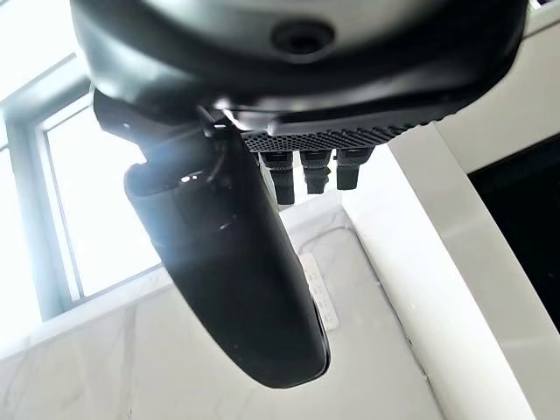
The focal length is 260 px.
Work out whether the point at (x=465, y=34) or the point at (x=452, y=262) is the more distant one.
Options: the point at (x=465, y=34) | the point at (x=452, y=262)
the point at (x=452, y=262)

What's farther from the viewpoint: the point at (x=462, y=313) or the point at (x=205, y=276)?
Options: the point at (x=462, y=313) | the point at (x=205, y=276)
the point at (x=462, y=313)

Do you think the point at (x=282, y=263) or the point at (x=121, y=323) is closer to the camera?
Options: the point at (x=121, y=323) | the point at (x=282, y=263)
the point at (x=282, y=263)

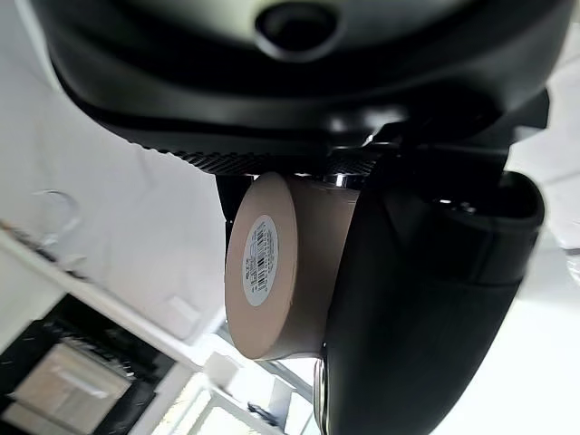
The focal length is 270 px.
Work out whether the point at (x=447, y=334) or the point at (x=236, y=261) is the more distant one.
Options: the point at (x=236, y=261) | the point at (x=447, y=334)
the point at (x=236, y=261)

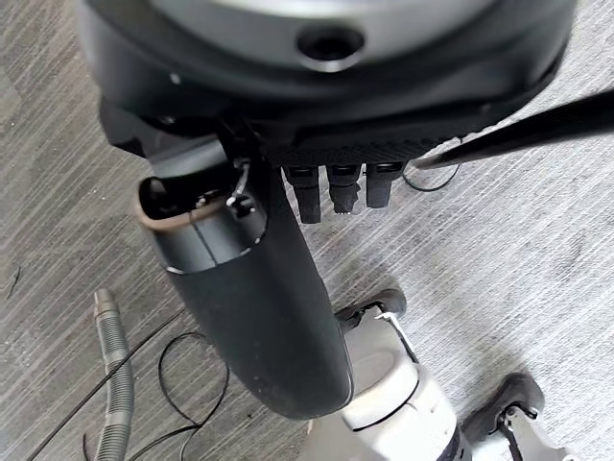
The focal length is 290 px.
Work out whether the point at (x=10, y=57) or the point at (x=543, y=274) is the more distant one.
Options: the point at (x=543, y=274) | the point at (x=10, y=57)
the point at (x=10, y=57)

